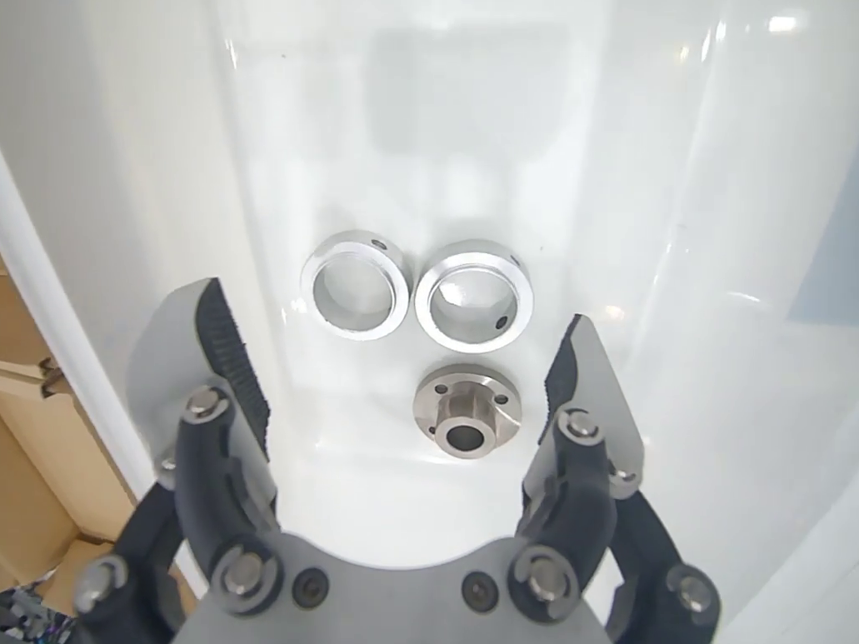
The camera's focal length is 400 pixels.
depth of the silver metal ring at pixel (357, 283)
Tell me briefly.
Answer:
About 18.6 centimeters from the camera.
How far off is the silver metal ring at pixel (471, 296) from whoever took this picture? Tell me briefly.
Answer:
Approximately 18.0 centimeters.
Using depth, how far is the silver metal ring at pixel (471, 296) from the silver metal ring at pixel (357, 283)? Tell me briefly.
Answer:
Approximately 5.3 centimeters.
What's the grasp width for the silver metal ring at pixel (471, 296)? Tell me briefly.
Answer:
Just about 4.9 centimeters.
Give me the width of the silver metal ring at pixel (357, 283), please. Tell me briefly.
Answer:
Around 4.8 centimeters, I'd say.
